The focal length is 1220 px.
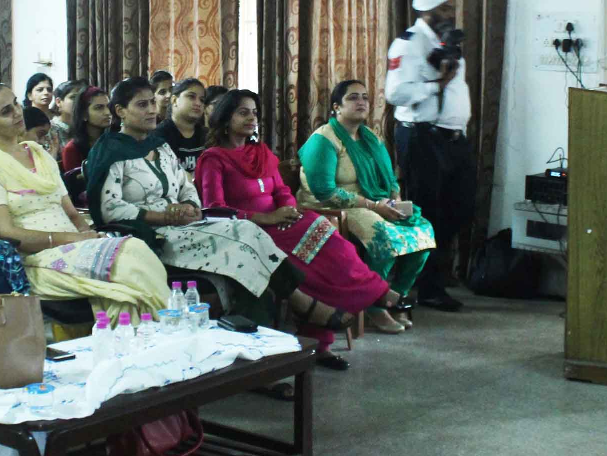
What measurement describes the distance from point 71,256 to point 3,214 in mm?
298

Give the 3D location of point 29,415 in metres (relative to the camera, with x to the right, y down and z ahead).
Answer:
(-0.68, 0.46, 3.02)

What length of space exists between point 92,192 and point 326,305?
3.65 ft

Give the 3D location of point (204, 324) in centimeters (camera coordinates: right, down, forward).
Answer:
(-31, 30, 384)

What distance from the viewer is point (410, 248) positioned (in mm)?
5920

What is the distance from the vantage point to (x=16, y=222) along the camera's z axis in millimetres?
4336

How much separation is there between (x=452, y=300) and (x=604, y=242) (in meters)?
1.76

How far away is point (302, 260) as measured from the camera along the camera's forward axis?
516cm

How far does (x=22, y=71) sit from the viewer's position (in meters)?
9.57

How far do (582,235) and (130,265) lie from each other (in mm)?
1872

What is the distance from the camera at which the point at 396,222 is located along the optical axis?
596 centimetres

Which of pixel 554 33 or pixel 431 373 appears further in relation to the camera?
pixel 554 33

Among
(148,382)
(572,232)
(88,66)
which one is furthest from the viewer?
(88,66)

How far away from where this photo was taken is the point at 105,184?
480 centimetres

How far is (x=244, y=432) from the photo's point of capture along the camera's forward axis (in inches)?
155

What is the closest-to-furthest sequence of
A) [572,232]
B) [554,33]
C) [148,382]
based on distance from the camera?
1. [148,382]
2. [572,232]
3. [554,33]

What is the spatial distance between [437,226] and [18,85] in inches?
173

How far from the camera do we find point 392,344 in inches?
226

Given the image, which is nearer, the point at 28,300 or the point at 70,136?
the point at 28,300

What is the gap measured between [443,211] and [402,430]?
7.84 feet

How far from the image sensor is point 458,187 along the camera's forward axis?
656 centimetres

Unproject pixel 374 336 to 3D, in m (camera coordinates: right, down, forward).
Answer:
(0.33, 0.51, 5.89)

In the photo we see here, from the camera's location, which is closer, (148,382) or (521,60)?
(148,382)
